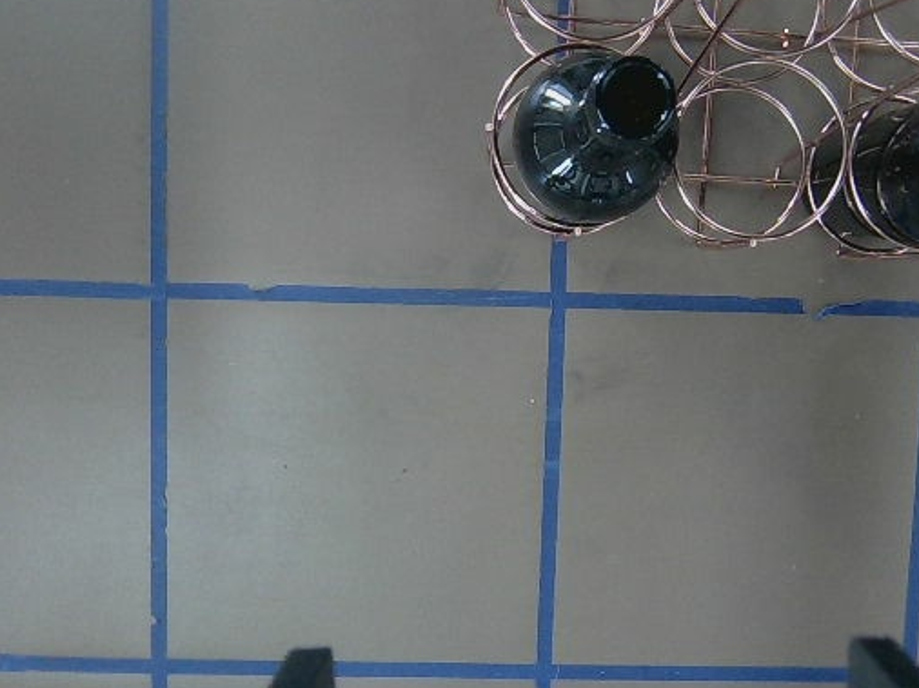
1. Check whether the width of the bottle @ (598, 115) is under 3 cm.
no
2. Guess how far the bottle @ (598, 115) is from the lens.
0.262 m
